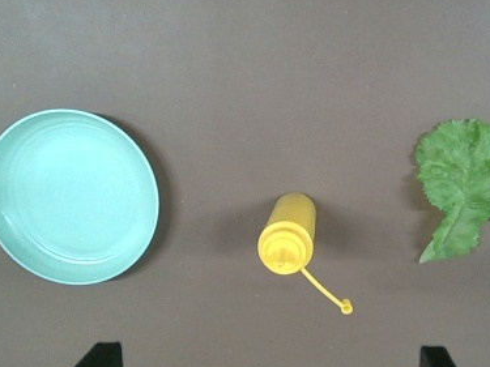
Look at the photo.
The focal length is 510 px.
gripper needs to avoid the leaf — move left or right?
Left.
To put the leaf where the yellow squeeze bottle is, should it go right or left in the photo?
Left.
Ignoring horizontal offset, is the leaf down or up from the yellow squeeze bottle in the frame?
Up.
